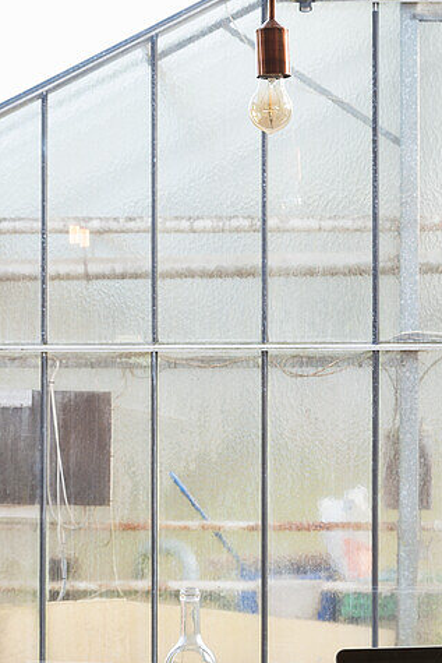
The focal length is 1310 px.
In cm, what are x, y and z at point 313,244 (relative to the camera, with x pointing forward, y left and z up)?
(248, -17, 16)

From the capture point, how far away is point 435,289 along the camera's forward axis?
245 centimetres

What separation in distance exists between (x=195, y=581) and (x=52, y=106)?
92 cm

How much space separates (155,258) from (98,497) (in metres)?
0.46

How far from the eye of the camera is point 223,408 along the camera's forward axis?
96.8 inches

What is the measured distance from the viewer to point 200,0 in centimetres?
247

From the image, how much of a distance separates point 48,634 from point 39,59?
1.06 meters

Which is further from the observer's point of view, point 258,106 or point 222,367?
point 222,367

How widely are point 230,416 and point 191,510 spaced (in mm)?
189

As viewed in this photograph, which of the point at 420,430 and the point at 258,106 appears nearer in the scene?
the point at 258,106

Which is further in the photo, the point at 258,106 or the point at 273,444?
the point at 273,444

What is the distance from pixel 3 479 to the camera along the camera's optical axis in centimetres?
244

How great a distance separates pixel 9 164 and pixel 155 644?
3.05 feet

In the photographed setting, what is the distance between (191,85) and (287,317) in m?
0.47

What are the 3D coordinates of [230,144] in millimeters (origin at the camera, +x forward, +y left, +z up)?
(2506, -20, 351)

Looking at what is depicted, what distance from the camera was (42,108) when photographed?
2.49 meters

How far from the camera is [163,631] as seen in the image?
2.42m

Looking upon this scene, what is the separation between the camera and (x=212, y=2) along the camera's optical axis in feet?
8.11

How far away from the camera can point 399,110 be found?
2.49m

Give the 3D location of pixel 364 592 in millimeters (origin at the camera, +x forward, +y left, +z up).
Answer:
(2406, -266, -484)

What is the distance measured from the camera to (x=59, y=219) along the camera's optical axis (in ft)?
8.21
